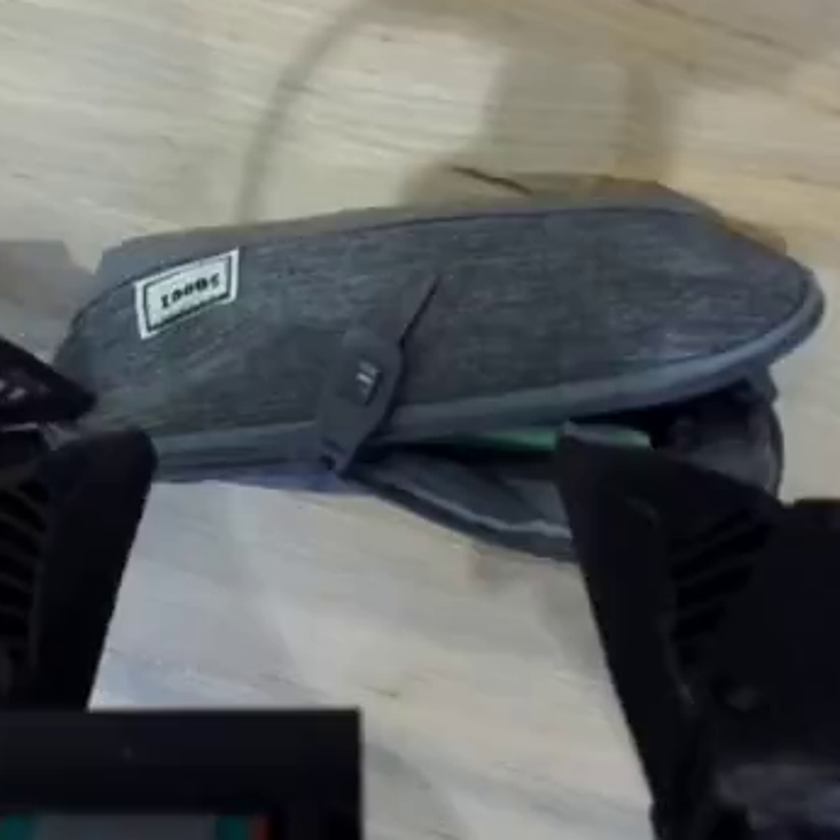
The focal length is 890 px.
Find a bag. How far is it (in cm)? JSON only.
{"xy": [371, 351], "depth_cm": 24.6}
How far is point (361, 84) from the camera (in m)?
0.30
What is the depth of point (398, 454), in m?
0.25
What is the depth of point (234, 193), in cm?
31.3
